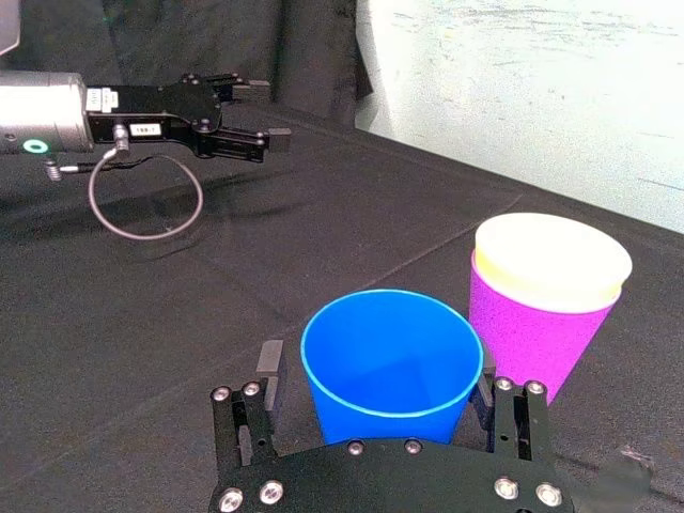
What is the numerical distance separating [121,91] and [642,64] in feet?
2.129

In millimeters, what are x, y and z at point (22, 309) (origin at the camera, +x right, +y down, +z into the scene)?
(-227, 32, 292)

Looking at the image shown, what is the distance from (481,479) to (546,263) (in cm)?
9.4

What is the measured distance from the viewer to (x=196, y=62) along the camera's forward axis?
2.393 feet

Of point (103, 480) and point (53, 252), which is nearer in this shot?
point (103, 480)

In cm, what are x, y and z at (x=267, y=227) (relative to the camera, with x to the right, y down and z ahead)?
(-7.3, -3.4, 39.4)

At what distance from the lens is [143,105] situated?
0.317 meters

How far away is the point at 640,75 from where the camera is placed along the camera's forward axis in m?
0.580

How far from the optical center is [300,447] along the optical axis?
205 millimetres

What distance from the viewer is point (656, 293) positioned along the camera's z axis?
30.9 centimetres

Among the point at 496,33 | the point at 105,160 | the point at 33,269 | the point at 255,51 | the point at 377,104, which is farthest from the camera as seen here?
the point at 377,104

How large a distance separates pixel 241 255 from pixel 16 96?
185mm

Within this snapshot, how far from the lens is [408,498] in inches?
4.24

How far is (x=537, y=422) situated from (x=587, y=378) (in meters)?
0.122

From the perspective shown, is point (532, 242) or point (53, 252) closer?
point (532, 242)

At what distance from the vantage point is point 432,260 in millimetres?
348

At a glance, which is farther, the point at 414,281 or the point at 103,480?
the point at 414,281

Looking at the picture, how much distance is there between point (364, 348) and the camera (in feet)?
0.615

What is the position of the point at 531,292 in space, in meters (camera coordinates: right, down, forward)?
(0.073, 0.011, 0.165)

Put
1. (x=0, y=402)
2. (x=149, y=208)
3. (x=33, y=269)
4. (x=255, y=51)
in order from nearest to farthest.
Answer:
(x=0, y=402) → (x=33, y=269) → (x=149, y=208) → (x=255, y=51)

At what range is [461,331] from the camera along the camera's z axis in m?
0.167

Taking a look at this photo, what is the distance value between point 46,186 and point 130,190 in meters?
0.104

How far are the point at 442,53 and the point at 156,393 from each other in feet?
2.648
